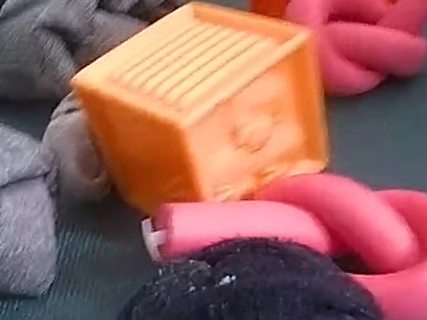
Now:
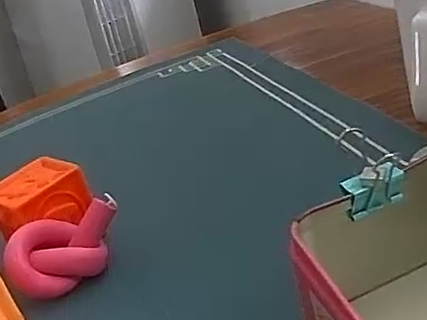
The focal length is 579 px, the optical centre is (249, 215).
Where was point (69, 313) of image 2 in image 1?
[366, 126]
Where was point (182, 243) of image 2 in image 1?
out of view
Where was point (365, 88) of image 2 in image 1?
out of view
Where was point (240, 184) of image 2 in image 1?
out of view
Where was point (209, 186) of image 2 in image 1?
out of view
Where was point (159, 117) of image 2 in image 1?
out of view
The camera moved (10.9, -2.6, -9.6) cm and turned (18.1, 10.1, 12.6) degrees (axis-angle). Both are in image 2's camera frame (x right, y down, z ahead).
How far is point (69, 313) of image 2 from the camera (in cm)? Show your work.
Match in image 1: (366, 126)
Lens distortion: too large to triangulate
Depth by eye ≈ 31.2 cm
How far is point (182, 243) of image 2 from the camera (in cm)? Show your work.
Match in image 1: out of view, so can't triangulate
Depth by eye ≈ 34.6 cm
